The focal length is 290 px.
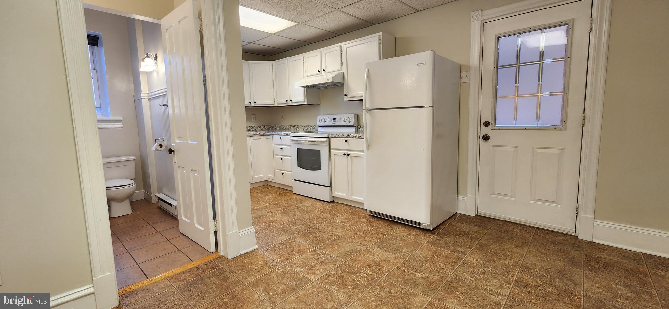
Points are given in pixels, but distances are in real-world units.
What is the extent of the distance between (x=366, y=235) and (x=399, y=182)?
0.59m

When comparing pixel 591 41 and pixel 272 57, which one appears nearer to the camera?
pixel 591 41

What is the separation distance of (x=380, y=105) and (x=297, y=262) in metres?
1.60

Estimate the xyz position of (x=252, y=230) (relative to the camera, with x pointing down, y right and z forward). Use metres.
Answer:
(0.60, -0.65, 2.30)

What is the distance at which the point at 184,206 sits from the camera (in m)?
2.54

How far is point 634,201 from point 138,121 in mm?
5169

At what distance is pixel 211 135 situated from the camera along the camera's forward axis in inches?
81.3

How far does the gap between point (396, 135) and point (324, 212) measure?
120 centimetres

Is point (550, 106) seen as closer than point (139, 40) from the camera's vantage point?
Yes

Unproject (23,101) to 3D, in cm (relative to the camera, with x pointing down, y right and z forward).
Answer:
(-25, -147, 137)

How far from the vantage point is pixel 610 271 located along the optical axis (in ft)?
6.20

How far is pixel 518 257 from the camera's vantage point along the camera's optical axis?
2100 millimetres

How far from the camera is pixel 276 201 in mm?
3734

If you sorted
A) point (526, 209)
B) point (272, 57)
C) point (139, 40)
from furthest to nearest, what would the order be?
point (272, 57), point (139, 40), point (526, 209)

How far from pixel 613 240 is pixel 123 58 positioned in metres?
5.46

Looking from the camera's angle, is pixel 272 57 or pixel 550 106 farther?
pixel 272 57

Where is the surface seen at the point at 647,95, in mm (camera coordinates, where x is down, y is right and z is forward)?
(-428, 2256, 2084)

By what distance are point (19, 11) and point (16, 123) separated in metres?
0.52

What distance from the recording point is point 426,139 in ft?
8.23

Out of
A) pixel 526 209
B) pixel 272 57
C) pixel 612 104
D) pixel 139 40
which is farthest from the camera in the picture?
pixel 272 57

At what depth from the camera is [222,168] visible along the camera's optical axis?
81.7 inches

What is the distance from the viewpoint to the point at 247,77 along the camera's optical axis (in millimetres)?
4543

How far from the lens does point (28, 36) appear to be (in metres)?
1.36
